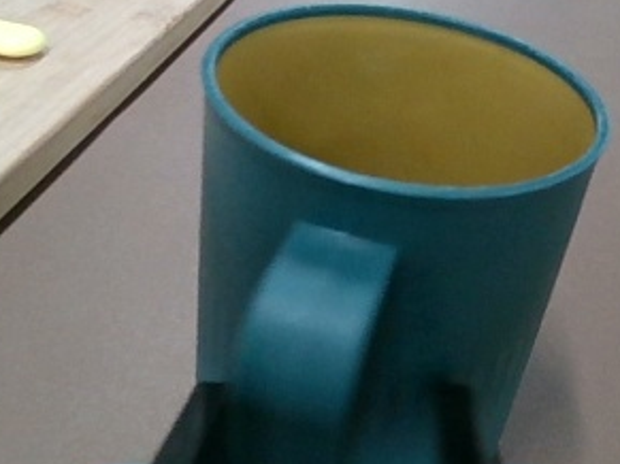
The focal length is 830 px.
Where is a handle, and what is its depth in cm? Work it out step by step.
Pixel: (327, 282)
Edges: (231, 409), (348, 434)
Apparent span = √((348 - 231)² + (434 - 409)²) = 120 px
Real span ≈ 1.8 cm
Depth = focal length × real span / apparent span = 830 × 1.8 / 120 = 12.4 cm
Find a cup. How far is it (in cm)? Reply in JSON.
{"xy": [399, 158], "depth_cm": 21.0}
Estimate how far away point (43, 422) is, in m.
0.190
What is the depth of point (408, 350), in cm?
13.9
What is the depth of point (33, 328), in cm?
21.5
